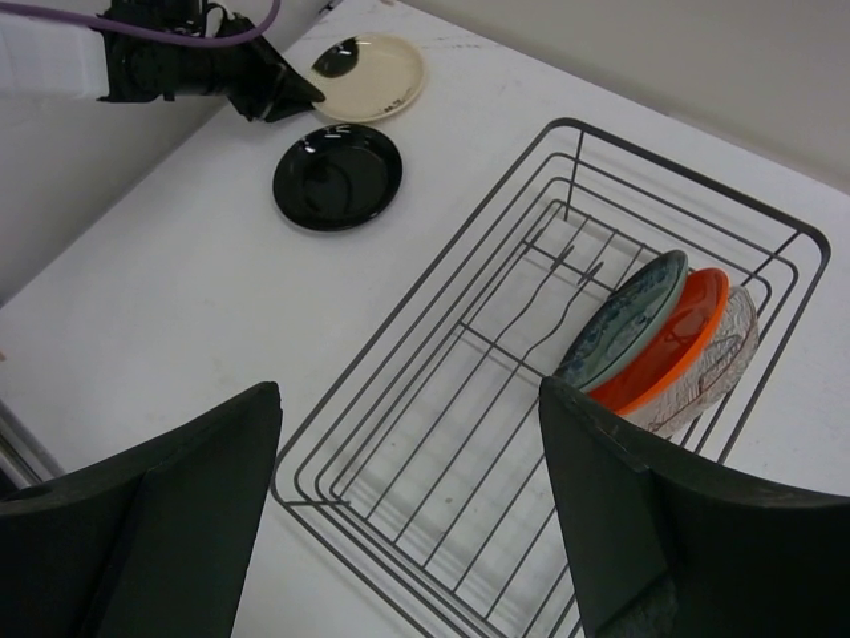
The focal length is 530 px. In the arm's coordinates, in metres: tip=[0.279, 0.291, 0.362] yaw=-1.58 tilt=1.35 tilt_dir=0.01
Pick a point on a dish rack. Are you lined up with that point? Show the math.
Dish rack: pixel (412, 472)
Going straight down, the gripper lands at: (462, 524)
Error right in the picture ≈ -0.042 m
Error up in the picture ≈ 0.044 m
Picture right, in the arm's axes = (cos(yaw), sin(yaw)) = (cos(-1.58), sin(-1.58)) = (-0.009, -1.000)
Picture up, in the arm's axes = (-sin(yaw), cos(yaw)) = (1.000, -0.009)
Move = error right · picture right + error up · picture up = -0.042 · (-0.009, -1.000) + 0.044 · (1.000, -0.009) = (0.044, 0.042) m
Goal = tip + move = (0.279, 0.291) + (0.044, 0.042) = (0.323, 0.333) m
Distance to move = √(0.044² + 0.042²) = 0.061 m
Lined up (within 0.02 m)? 0.061 ≥ 0.02, so no
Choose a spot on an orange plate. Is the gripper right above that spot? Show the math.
Orange plate: pixel (688, 328)
Going straight down, the gripper lands at: (462, 524)
Error right in the picture ≈ 0.168 m
Error up in the picture ≈ 0.110 m
Picture right, in the arm's axes = (cos(yaw), sin(yaw)) = (cos(-1.58), sin(-1.58)) = (-0.009, -1.000)
Picture up, in the arm's axes = (-sin(yaw), cos(yaw)) = (1.000, -0.009)
Move = error right · picture right + error up · picture up = 0.168 · (-0.009, -1.000) + 0.110 · (1.000, -0.009) = (0.108, -0.169) m
Goal = tip + move = (0.279, 0.291) + (0.108, -0.169) = (0.387, 0.122) m
Distance to move = √(0.108² + (-0.169)²) = 0.201 m
Lined up (within 0.02 m)? 0.201 ≥ 0.02, so no
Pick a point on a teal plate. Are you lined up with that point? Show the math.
Teal plate: pixel (635, 311)
Going straight down, the gripper lands at: (462, 524)
Error right in the picture ≈ 0.160 m
Error up in the picture ≈ 0.162 m
Picture right, in the arm's axes = (cos(yaw), sin(yaw)) = (cos(-1.58), sin(-1.58)) = (-0.009, -1.000)
Picture up, in the arm's axes = (-sin(yaw), cos(yaw)) = (1.000, -0.009)
Move = error right · picture right + error up · picture up = 0.160 · (-0.009, -1.000) + 0.162 · (1.000, -0.009) = (0.161, -0.161) m
Goal = tip + move = (0.279, 0.291) + (0.161, -0.161) = (0.440, 0.130) m
Distance to move = √(0.161² + (-0.161)²) = 0.228 m
Lined up (within 0.02 m)? 0.228 ≥ 0.02, so no
